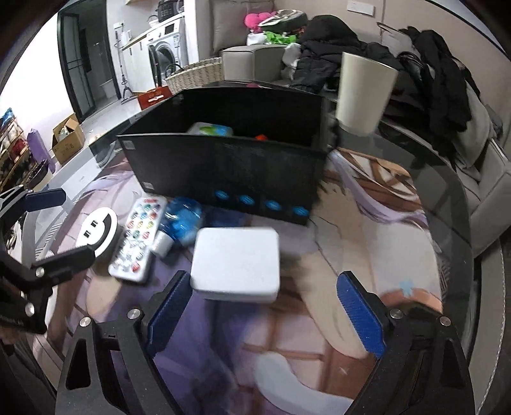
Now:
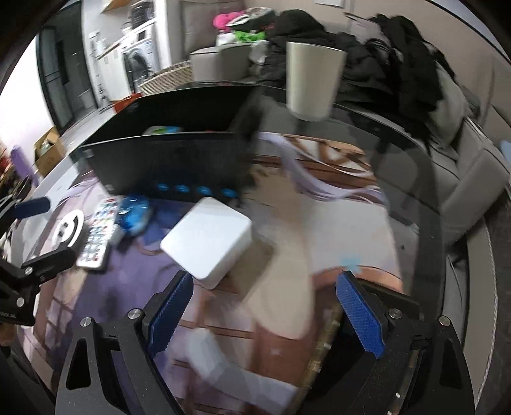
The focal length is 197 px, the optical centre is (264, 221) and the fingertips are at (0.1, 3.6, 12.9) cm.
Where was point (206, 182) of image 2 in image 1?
[276, 196]
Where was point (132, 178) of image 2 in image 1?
[179, 180]
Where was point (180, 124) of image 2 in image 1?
[232, 124]
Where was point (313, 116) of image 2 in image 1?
[361, 131]
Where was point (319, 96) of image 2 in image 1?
[369, 111]
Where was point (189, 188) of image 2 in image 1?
[254, 200]
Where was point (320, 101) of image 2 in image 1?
[369, 116]
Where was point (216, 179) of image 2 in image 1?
[288, 195]
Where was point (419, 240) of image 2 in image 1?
[453, 263]
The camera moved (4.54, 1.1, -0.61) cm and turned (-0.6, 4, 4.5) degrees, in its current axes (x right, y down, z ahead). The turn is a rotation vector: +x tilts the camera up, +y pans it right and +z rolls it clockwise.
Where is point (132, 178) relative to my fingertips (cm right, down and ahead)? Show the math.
In image 1: (179, 180)
Lens distortion: too large to triangulate
Depth by eye ≈ 15.1 cm
Right of the camera ≈ -12.4 cm
Down from the camera ≈ -4.0 cm
From the fingertips = (right, down, depth) − fingertips = (-12.4, -4.0, 15.1) − (0.1, 3.6, 12.9) = (-12.5, -7.6, 2.2) cm
Would closing now pinch that exact spot? no
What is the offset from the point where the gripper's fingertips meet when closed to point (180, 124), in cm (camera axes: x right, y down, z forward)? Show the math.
In image 1: (232, 124)
Lens distortion: too large to triangulate
Depth by eye ≈ 21.7 cm
Right of the camera ≈ -11.0 cm
Down from the camera ≈ -12.7 cm
From the fingertips = (right, down, depth) − fingertips = (-11.0, -12.7, 21.7) − (0.1, 3.6, 12.9) = (-11.1, -16.3, 8.8) cm
Would closing now pinch that exact spot? no
